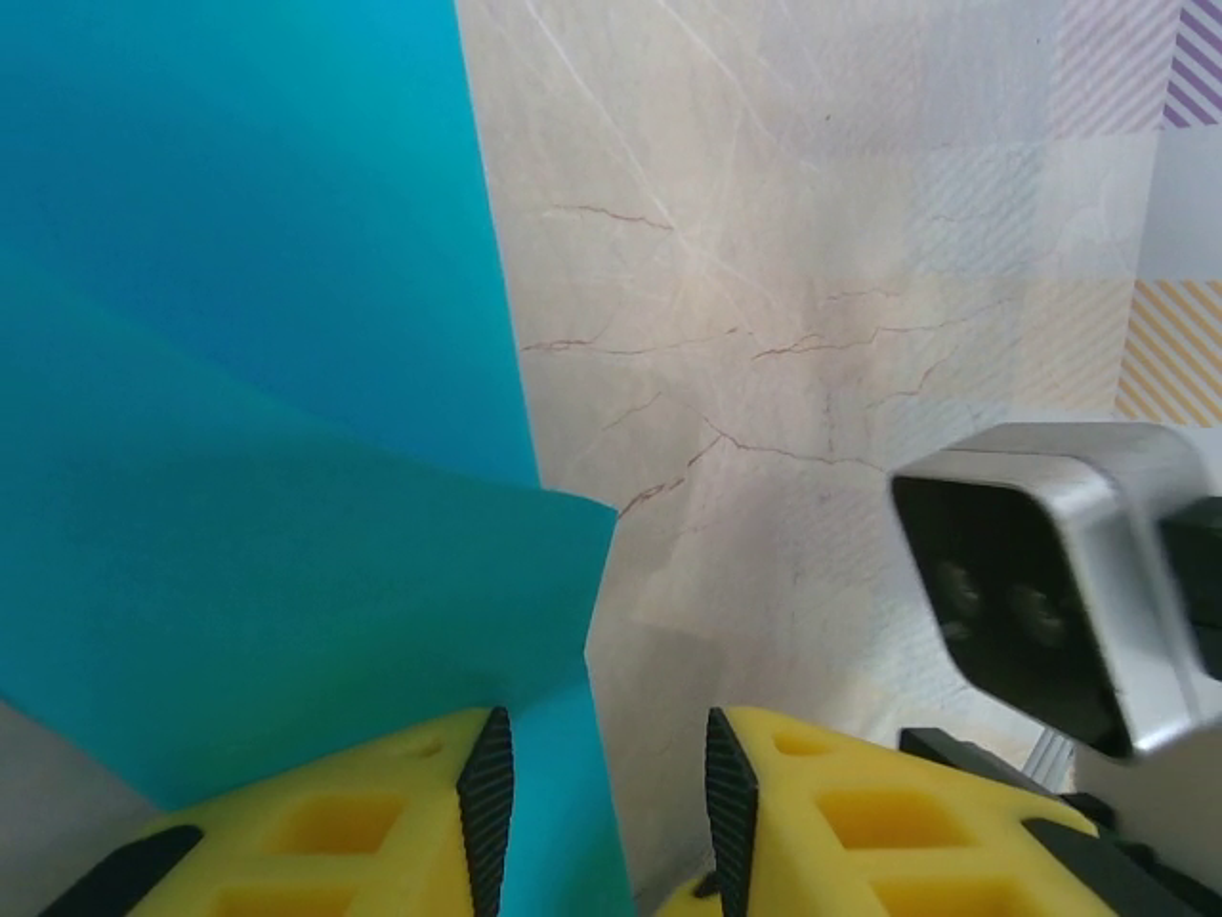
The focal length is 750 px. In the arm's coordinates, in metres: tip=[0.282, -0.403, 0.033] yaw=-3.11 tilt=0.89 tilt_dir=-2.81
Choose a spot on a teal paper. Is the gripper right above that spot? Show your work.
Teal paper: at (252, 176)
Where the gripper would land: (527, 706)
Error right in the image ≈ -0.031 m
Error up in the image ≈ 0.064 m
Image right, in the arm's axes = (cos(yaw), sin(yaw)) = (cos(-3.11), sin(-3.11)) = (-1.000, -0.032)
Image up, in the arm's axes = (-sin(yaw), cos(yaw)) = (0.032, -1.000)
Move = error right · image right + error up · image up = -0.031 · (-1.000, -0.032) + 0.064 · (0.032, -1.000) = (0.033, -0.063) m
New position = tip + move = (0.282, -0.403) + (0.033, -0.063) = (0.315, -0.466) m
Distance to move = √(0.033² + (-0.063)²) = 0.071 m
Lined up (within 0.02 m)? 0.071 ≥ 0.02, so no
